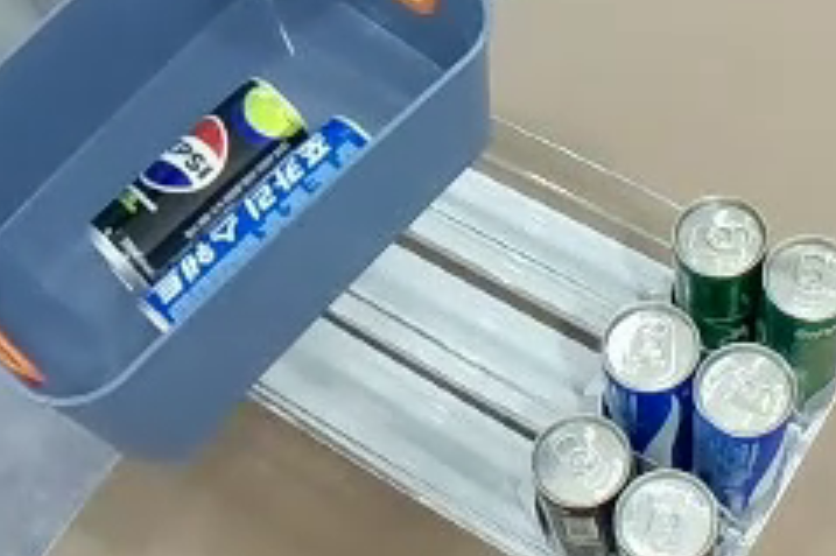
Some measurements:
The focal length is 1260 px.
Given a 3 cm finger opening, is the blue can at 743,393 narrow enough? No
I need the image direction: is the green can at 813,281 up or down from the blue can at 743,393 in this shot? Up
